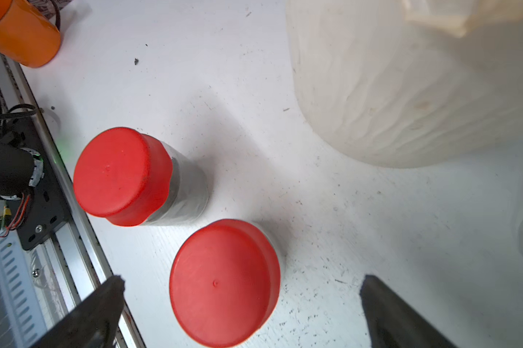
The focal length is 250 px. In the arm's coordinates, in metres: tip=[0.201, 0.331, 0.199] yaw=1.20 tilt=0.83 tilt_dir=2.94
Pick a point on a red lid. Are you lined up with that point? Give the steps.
Red lid: at (225, 270)
Where the gripper would land if lowered vertically: (258, 273)
Error right in the picture ≈ -0.021 m
Error up in the picture ≈ 0.002 m
Picture right, in the arm's axes = (cos(yaw), sin(yaw)) = (cos(1.20), sin(1.20)) = (0.362, 0.932)
Picture up, in the arm's axes = (-sin(yaw), cos(yaw)) = (-0.932, 0.362)
Move = error right · picture right + error up · picture up = -0.021 · (0.362, 0.932) + 0.002 · (-0.932, 0.362) = (-0.009, -0.019) m
Target = tip + move = (0.201, 0.331) + (-0.009, -0.019) = (0.192, 0.312) m
Distance to move = √((-0.009)² + (-0.019)²) = 0.021 m
Lined up (within 0.02 m)? 0.021 ≥ 0.02, so no
